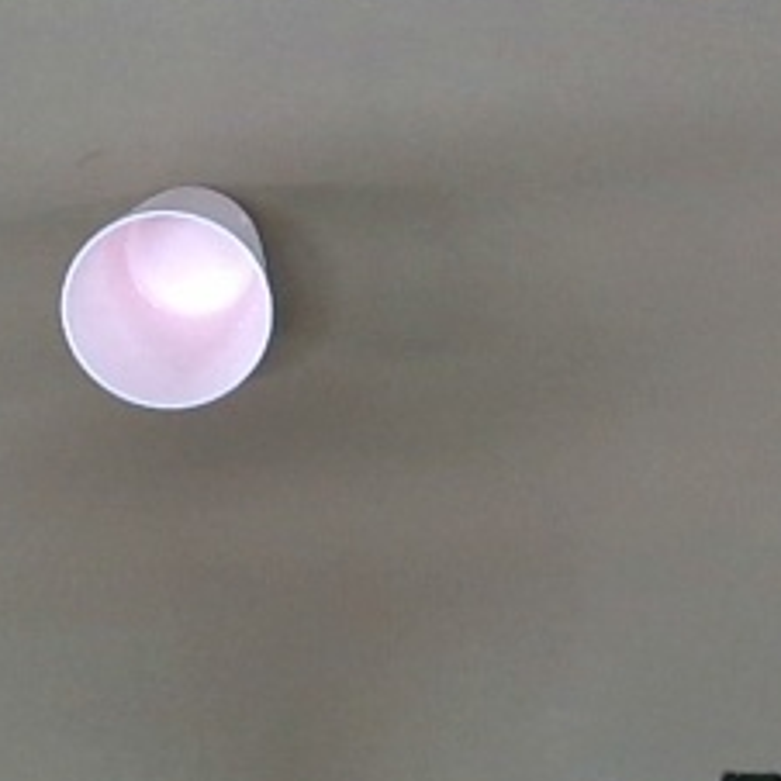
### The pink cup near (x=164, y=302) width?
Around 7.9cm

### If I'm looking through this camera, how far away is the pink cup near (x=164, y=302)?
Around 55.2cm

